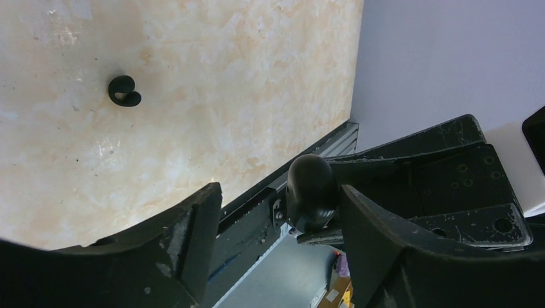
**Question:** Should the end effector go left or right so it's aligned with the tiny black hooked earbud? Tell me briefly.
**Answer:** Easy: left.

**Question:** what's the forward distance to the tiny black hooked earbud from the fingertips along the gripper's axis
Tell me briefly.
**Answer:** 10.4 centimeters ahead.

